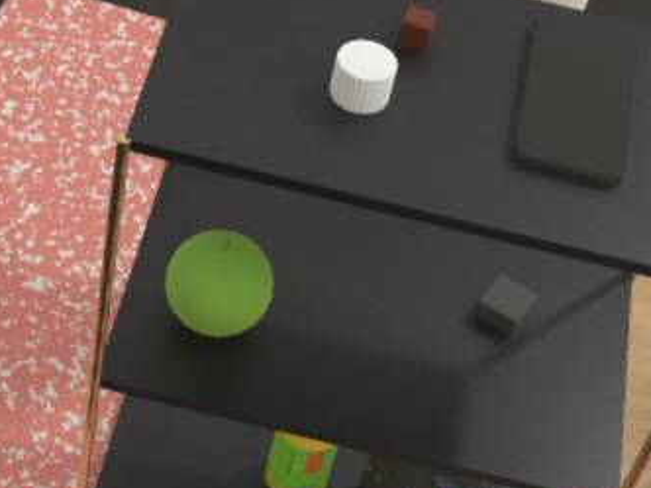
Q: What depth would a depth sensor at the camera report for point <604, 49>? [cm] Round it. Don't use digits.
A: One hundred nineteen centimetres
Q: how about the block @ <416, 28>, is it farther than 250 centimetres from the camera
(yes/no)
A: No
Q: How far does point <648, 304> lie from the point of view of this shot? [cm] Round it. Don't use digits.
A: One hundred seventy-two centimetres
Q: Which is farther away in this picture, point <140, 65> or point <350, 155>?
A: Point <140, 65>
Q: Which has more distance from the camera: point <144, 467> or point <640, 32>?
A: Point <144, 467>
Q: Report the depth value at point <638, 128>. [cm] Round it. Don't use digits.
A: One hundred fifteen centimetres
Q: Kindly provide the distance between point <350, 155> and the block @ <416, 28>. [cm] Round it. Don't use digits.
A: Twelve centimetres
